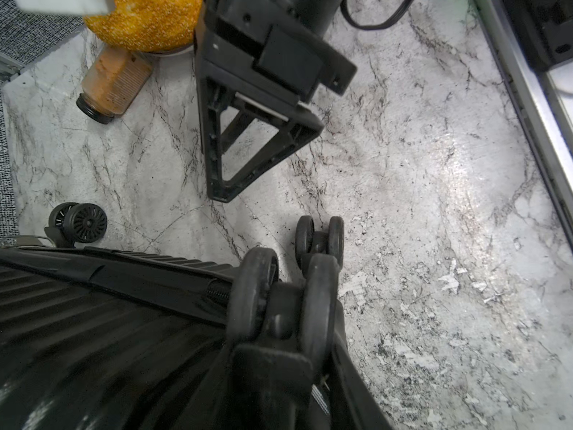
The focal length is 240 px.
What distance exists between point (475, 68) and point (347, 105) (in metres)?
0.119

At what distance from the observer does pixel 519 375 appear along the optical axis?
21.9cm

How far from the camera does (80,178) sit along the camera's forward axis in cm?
33.7

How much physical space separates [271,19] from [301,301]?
4.29 inches

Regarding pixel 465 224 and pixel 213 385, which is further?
pixel 465 224

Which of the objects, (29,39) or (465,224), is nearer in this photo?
(465,224)

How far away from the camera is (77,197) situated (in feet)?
1.098

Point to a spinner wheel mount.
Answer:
[280,298]

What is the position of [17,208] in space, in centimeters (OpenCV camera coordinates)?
(-42.6, -0.9, 36.9)

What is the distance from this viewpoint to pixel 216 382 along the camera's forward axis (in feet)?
0.233

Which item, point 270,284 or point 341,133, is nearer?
point 270,284

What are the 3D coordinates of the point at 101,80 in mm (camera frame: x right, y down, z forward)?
(-231, -157, 298)

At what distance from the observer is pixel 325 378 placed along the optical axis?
7.4 centimetres

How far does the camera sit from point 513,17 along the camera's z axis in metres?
0.232

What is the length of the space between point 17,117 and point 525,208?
667 millimetres

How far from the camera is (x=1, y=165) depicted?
389mm

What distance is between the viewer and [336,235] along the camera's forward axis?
23.8 centimetres

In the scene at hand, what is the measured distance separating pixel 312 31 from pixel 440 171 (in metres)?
0.191
